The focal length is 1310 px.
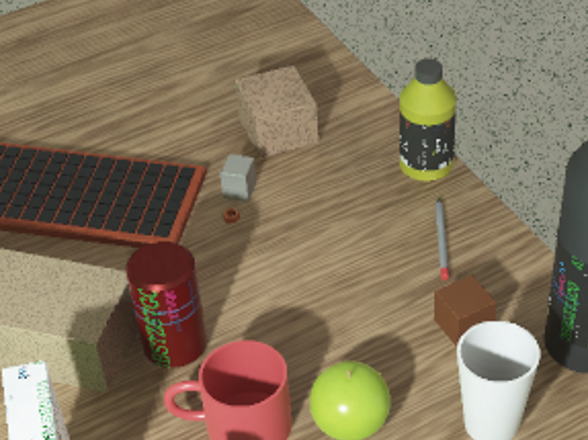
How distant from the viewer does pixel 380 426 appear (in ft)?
4.040

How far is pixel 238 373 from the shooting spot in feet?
4.192

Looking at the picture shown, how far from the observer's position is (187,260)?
126.9 cm

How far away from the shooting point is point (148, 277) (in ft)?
4.120

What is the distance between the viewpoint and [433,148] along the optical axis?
1.477m

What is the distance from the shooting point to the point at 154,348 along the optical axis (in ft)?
4.306
